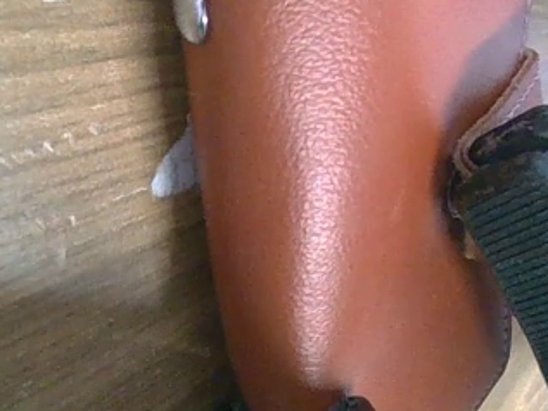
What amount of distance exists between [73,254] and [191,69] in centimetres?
2.2

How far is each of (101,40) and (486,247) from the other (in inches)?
2.36

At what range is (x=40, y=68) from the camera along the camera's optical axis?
0.061 m

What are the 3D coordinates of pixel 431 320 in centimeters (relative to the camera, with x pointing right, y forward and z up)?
(2.5, 10.7, -1.8)

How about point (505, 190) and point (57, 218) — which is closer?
point (57, 218)

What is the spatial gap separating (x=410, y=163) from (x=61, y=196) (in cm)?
4.4

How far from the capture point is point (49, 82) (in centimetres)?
6.2

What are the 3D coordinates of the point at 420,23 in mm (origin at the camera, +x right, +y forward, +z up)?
(18, 81, 22)

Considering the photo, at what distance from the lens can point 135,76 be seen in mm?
70

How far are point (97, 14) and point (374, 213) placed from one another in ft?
0.132

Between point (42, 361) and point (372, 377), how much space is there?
0.047 metres

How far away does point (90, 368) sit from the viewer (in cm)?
7.4

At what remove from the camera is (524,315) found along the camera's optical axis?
10.2 cm

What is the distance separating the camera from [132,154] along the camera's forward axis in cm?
7.2

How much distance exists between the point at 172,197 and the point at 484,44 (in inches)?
2.03

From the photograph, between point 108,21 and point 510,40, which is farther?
point 510,40

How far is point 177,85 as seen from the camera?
0.075 metres

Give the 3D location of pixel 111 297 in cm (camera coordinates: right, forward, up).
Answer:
(-1.8, 7.4, -1.0)

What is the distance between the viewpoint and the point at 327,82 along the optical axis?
72 millimetres

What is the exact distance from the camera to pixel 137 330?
7.8 cm

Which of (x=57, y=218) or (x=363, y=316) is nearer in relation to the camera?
(x=57, y=218)
